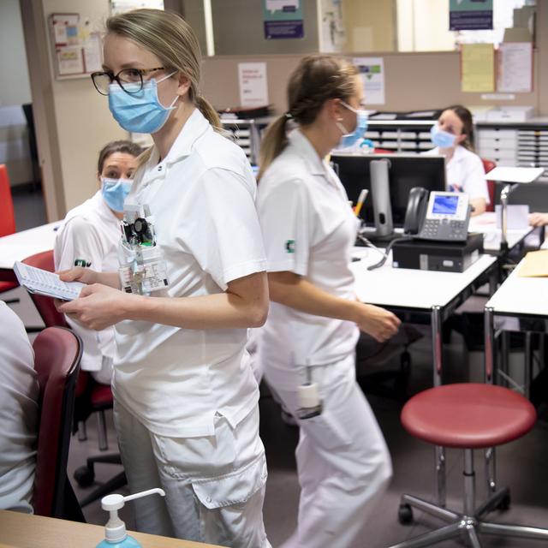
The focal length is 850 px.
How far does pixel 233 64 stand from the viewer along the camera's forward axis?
6844 millimetres

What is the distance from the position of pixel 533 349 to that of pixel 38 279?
283 cm

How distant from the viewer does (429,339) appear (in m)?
4.60

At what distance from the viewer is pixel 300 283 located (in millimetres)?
2104

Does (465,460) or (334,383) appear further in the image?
(465,460)

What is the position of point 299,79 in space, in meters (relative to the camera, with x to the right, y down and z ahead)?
(0.07, -0.51, 2.23)

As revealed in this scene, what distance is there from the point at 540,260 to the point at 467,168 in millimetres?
1463

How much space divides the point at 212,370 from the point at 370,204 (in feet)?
8.41

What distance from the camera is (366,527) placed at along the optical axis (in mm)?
2799

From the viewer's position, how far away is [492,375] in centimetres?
292

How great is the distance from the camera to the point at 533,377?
3.85m

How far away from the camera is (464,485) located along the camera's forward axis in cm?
273

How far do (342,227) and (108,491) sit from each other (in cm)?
149

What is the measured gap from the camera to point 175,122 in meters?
1.63

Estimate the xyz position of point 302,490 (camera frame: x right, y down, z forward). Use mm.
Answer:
(79, 594, 2346)

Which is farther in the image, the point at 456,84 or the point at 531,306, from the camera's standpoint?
the point at 456,84

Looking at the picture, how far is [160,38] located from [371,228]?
105 inches

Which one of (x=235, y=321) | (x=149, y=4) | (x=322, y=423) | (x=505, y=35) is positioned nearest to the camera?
(x=235, y=321)

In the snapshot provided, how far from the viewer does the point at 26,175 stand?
730 cm

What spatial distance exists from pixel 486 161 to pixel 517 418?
2.62 m

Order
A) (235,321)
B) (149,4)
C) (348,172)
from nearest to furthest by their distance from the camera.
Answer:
(235,321), (348,172), (149,4)

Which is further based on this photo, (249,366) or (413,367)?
(413,367)

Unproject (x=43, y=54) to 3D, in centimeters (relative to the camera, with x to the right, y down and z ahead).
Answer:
(-177, -168, 653)
